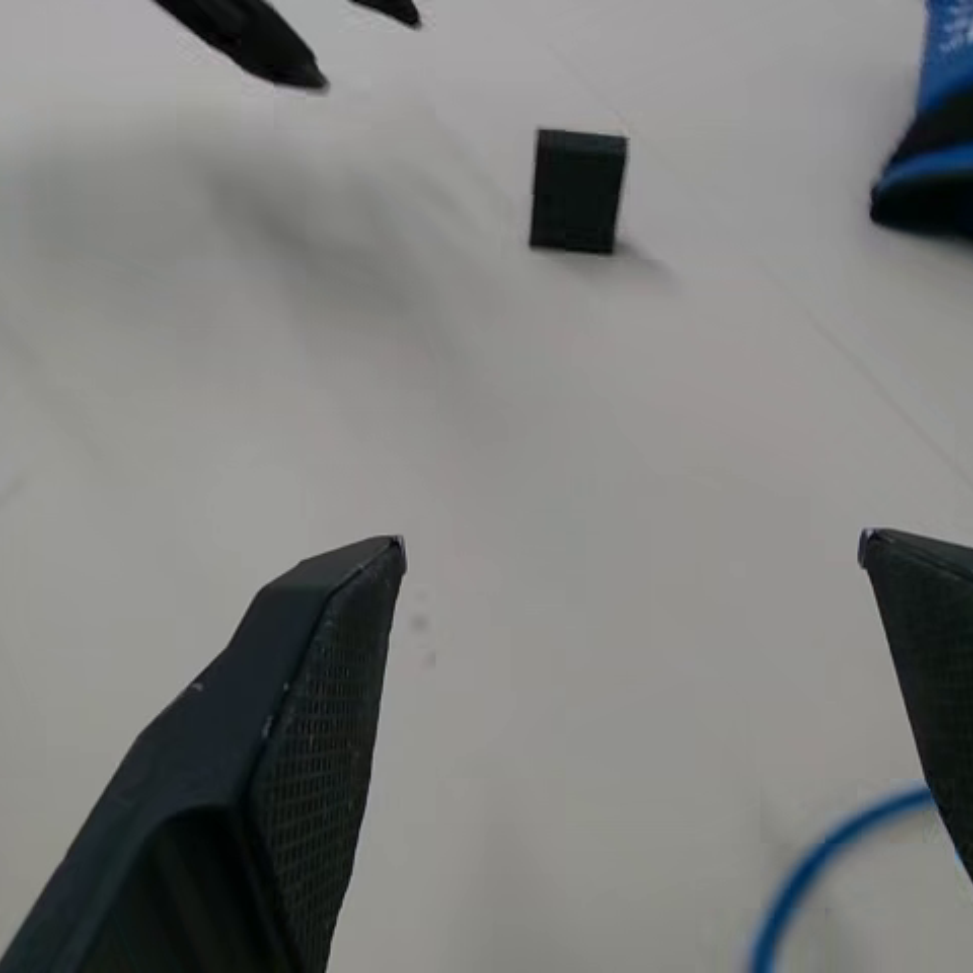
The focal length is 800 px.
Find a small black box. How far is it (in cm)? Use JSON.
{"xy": [576, 167], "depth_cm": 34.7}
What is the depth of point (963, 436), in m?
0.320
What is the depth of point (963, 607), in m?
0.078
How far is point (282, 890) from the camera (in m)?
0.062
